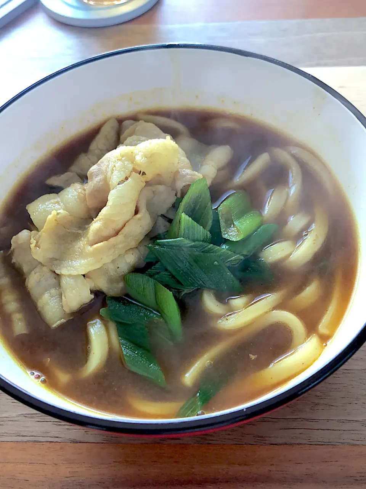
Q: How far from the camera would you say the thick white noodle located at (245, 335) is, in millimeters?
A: Roughly 296 mm.
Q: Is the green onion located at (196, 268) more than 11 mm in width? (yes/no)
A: yes
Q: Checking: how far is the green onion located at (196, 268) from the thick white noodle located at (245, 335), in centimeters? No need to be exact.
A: I'd say 4 cm.
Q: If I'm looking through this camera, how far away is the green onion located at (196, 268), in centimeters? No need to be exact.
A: Roughly 29 cm from the viewpoint.
